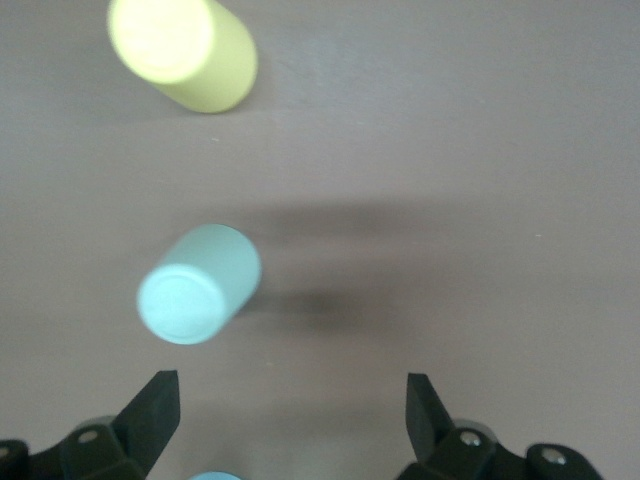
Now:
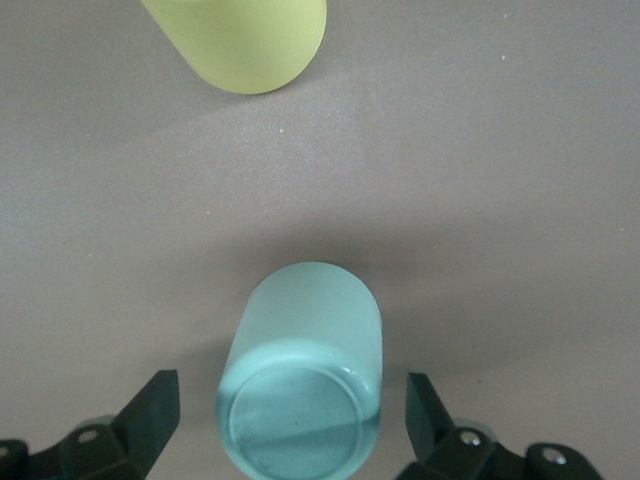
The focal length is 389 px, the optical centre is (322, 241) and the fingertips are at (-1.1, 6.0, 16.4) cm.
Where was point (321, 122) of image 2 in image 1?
[242, 139]
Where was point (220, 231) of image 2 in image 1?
[165, 194]
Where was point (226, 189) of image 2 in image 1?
[173, 169]
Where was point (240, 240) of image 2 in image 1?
[177, 202]
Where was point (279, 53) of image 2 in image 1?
[220, 94]
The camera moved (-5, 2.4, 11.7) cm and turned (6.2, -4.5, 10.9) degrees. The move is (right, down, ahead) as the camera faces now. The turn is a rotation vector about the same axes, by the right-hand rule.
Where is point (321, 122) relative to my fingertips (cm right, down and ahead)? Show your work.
Match in image 1: (242, 139)
Lens distortion: small
With the camera's turn undone = (242, 139) rotated by (-6.2, 4.5, -10.9) degrees = (261, 197)
Parallax in y = 197 − 122 = 75 px
Pixels from centre = 197 − 241 = -44 px
Depth = (focal length × move down − pixels from centre × move ahead) ÷ parallax = (389 × 2.4 − (-44) × 11.7) ÷ 75 = (933.6 − (-514.8)) ÷ 75 = 1448.4 ÷ 75 = 19.3 cm
Right of the camera = (x − centre x) × depth ÷ focal length = (321 − 322) × 19.3 ÷ 389 = 0.0 cm
Down from the camera = (y − centre y) × depth ÷ focal length = (122 − 241) × 19.3 ÷ 389 = -5.9 cm
From the fingertips = (right, down, depth) − fingertips = (0.0, -5.9, 19.3) − (-1.1, 6.0, 16.4) = (1.1, -11.9, 2.9) cm
Is that point where the fingertips would close? no
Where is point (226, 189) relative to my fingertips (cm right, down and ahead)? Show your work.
Match in image 1: (173, 169)
Lens distortion: small
With the camera's turn undone = (173, 169) rotated by (-6.2, 4.5, -10.9) degrees = (202, 238)
Parallax in y = 238 − 189 = 49 px
Pixels from centre = 238 − 241 = -3 px
Depth = (focal length × move down − pixels from centre × move ahead) ÷ parallax = (389 × 2.4 − (-3) × 11.7) ÷ 49 = (933.6 − (-35.1)) ÷ 49 = 968.7 ÷ 49 = 19.8 cm
Right of the camera = (x − centre x) × depth ÷ focal length = (226 − 322) × 19.8 ÷ 389 = -4.9 cm
Down from the camera = (y − centre y) × depth ÷ focal length = (189 − 241) × 19.8 ÷ 389 = -2.6 cm
From the fingertips = (right, down, depth) − fingertips = (-4.9, -2.6, 19.8) − (-1.1, 6.0, 16.4) = (-3.8, -8.6, 3.4) cm
Is that point where the fingertips would close? no
